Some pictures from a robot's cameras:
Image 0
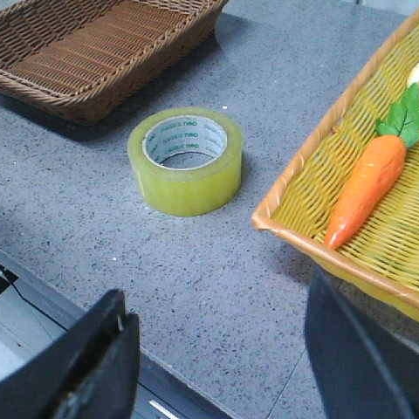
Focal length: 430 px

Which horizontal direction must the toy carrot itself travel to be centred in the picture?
Left.

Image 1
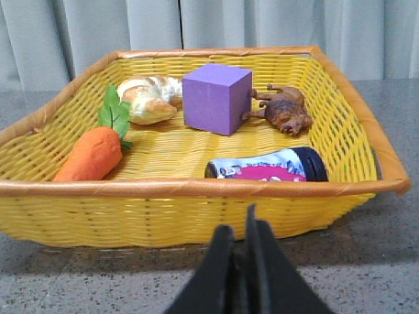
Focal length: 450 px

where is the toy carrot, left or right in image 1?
Left.

